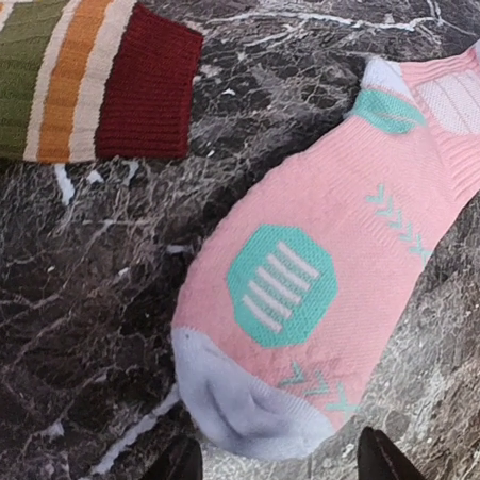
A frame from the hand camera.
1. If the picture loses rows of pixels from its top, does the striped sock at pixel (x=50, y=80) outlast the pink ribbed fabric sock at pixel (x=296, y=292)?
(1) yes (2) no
2
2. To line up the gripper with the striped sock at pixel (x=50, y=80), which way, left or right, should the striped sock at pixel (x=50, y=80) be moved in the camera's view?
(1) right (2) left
1
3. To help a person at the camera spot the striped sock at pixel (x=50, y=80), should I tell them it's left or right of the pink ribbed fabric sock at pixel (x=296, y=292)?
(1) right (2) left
2
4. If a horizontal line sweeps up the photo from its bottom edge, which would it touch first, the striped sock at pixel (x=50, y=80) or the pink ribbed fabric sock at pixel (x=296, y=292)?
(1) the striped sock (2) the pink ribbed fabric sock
2
